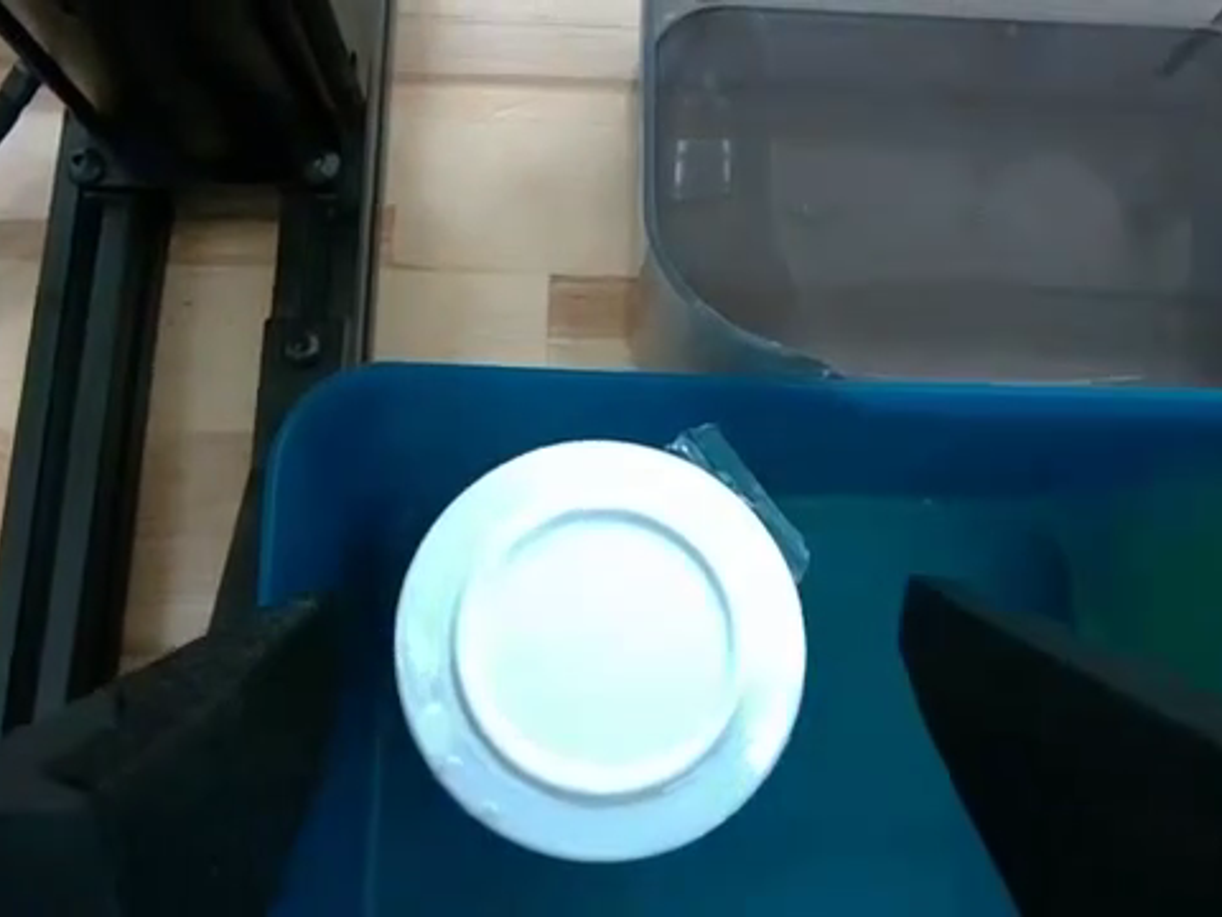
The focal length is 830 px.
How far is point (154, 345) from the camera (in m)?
0.211
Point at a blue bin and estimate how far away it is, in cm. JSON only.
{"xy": [1139, 513], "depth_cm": 18.3}
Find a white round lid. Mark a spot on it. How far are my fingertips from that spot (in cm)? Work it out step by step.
Where the fingertips would meet: at (626, 610), depth ≈ 11.0 cm
White round lid: at (602, 653), depth ≈ 8.8 cm
Ahead = object depth - fingertip depth = 8.8 - 11.0 = -2.2 cm
Right of the fingertips ≈ -0.5 cm
Down from the fingertips ≈ 0.1 cm
Distance = sqrt(ahead^2 + right^2 + down^2) = sqrt((-2.2)^2 + (-0.5)^2 + 0.1^2) = 2.3 cm
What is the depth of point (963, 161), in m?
0.218
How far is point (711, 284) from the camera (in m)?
0.214
